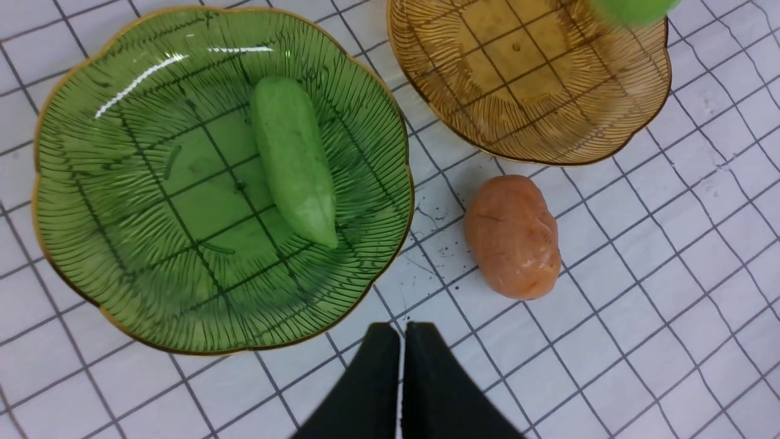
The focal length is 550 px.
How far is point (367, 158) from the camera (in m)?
0.425
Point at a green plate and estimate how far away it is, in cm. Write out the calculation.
Location: (91, 182)
Edges: (35, 180), (412, 180)
Size in pixels = 412 - 35 = 377 px
Physical size ≈ 24.5 cm
Depth = focal length × physical size / size in pixels = 550 × 24.5 / 377 = 35.7 cm
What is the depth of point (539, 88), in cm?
48.2
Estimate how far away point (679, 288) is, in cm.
46.1
